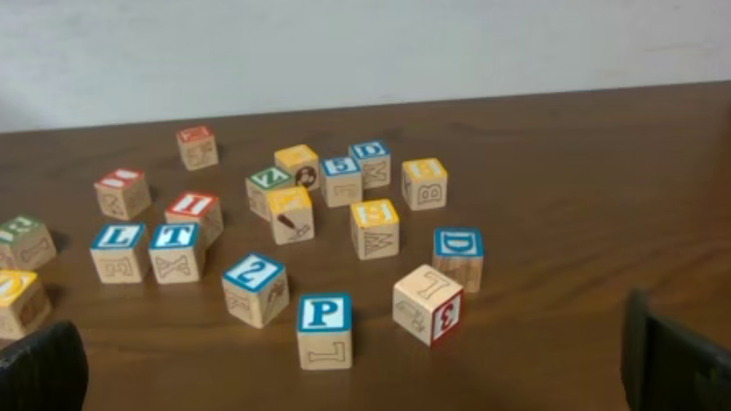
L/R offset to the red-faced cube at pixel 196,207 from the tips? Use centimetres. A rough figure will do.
left: 12
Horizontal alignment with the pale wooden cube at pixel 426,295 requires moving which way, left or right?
right
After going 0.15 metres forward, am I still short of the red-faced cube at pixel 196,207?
Yes.
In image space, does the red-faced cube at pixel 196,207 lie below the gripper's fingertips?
No.
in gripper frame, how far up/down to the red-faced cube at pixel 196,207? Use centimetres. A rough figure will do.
down: 12
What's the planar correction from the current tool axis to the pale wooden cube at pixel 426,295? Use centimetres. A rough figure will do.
right: 4, down: 12
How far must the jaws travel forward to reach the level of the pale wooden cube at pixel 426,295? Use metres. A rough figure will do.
0.18
